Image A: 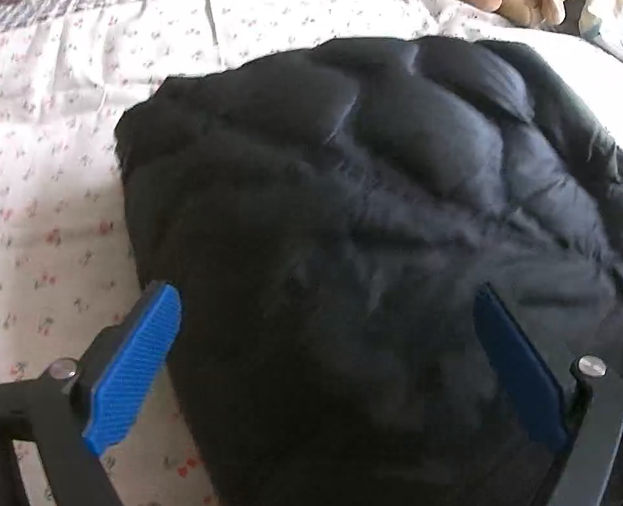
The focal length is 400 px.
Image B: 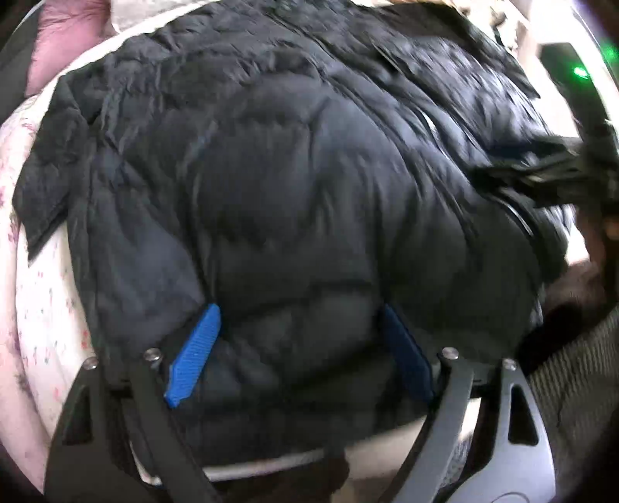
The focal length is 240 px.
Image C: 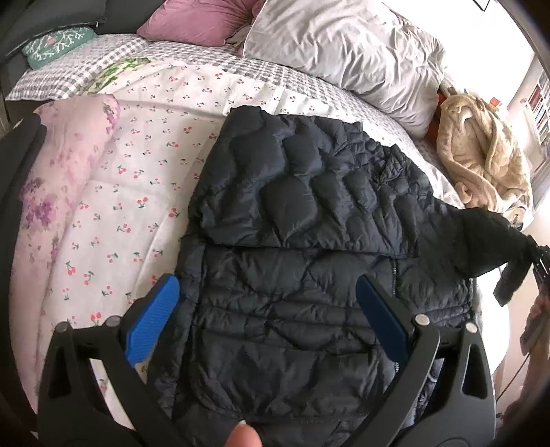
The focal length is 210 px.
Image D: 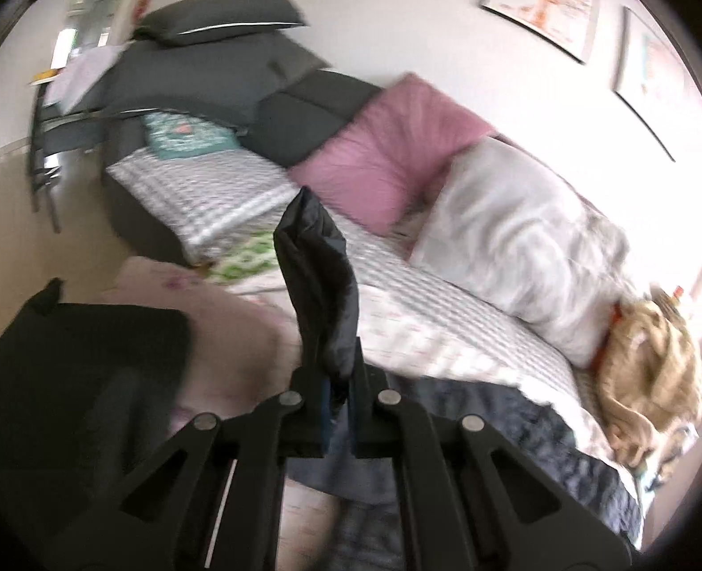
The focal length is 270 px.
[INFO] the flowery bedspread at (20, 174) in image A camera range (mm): 284
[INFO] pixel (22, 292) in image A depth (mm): 220
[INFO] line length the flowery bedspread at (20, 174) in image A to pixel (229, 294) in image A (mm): 278
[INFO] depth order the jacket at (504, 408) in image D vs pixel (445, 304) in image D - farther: pixel (445, 304) in image D
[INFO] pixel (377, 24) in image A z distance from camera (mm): 485
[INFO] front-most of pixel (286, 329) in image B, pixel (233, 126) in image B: pixel (286, 329) in image B
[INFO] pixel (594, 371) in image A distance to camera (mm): 69
